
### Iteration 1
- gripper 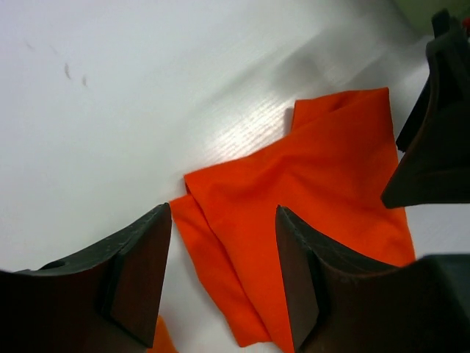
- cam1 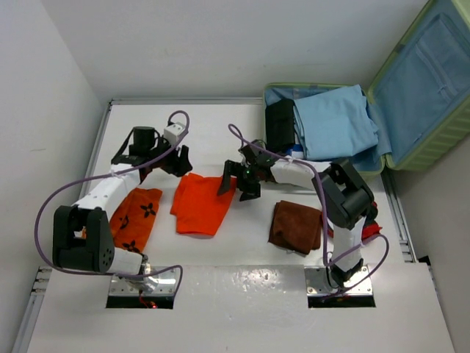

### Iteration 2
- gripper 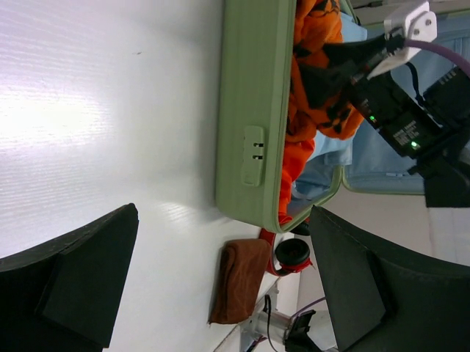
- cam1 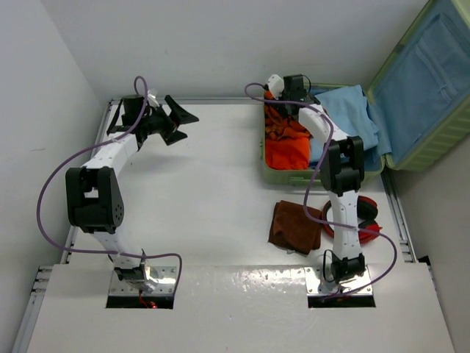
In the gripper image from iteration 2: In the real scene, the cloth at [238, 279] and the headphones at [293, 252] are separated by 0.258 meters, point to point.
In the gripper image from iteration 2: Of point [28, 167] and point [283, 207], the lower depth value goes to point [28, 167].
